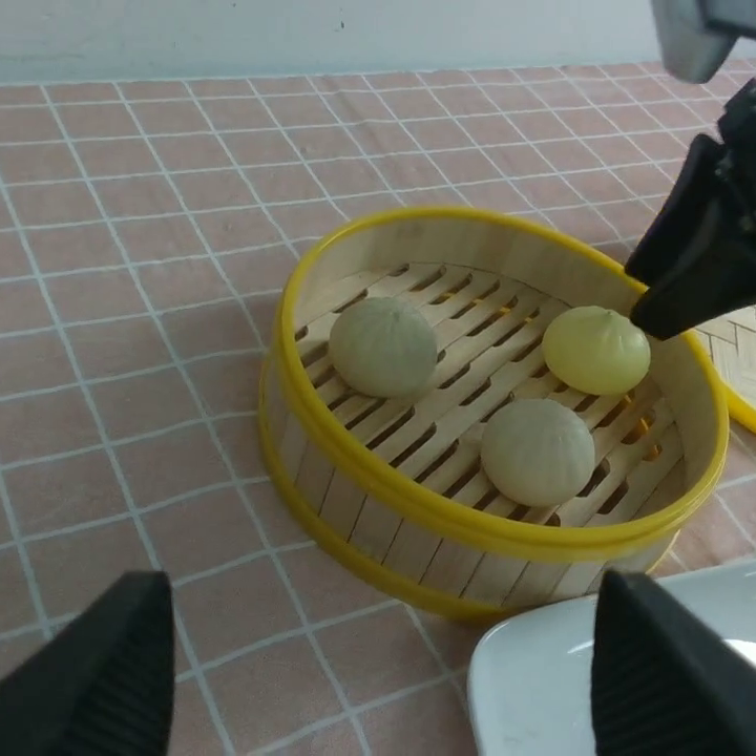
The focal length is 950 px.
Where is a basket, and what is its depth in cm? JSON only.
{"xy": [470, 554], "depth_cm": 38.0}
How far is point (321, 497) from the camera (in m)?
0.404
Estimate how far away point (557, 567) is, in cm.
38.4
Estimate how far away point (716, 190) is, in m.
0.387
